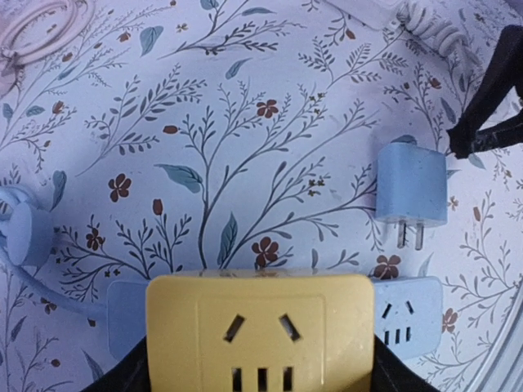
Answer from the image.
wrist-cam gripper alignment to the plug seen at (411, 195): 0.080 metres right / 0.028 metres up
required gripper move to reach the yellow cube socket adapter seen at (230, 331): 0.007 metres left / 0.031 metres up / 0.021 metres back
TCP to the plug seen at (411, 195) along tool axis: 0.057 metres
